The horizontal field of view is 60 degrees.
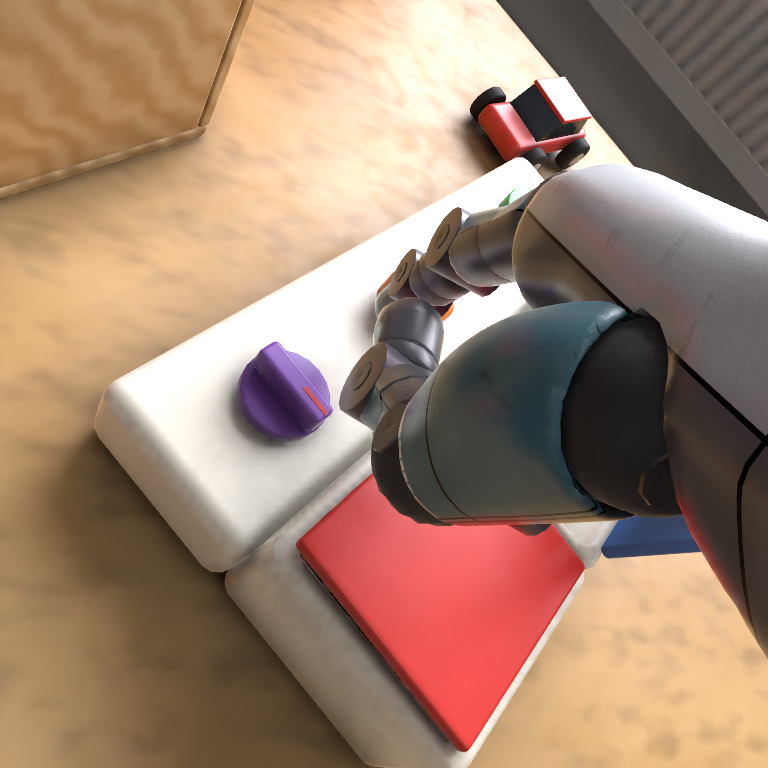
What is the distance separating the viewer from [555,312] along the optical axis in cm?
10.6

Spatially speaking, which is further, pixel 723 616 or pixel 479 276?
pixel 723 616

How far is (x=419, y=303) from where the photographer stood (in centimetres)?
20.0

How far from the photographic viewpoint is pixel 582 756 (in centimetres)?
29.7

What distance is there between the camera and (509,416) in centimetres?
10.4

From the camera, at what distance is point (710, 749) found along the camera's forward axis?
33.4 centimetres

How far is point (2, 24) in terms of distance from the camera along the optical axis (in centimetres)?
20.3

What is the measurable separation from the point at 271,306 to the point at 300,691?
0.492 feet

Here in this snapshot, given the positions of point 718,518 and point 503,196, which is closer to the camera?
point 718,518

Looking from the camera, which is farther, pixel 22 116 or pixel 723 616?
pixel 723 616

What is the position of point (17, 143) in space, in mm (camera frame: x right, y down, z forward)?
(-139, -91, 250)

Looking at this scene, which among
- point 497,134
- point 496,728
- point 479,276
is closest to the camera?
point 479,276

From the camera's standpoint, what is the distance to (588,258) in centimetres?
11.5

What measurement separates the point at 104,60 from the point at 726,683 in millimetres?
422

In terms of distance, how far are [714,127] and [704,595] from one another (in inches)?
43.91

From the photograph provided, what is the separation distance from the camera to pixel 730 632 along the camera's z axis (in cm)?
37.7

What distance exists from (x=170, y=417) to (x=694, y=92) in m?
1.297

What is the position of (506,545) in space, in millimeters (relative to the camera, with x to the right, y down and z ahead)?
(45, 59, 241)

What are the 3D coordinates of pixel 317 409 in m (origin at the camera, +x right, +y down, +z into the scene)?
(-0.024, 0.009, 0.237)

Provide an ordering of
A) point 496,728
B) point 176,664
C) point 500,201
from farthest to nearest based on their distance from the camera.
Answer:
point 500,201, point 496,728, point 176,664

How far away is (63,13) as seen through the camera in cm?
21.5

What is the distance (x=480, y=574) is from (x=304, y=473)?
0.239 feet

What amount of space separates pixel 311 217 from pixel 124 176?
9.4 centimetres
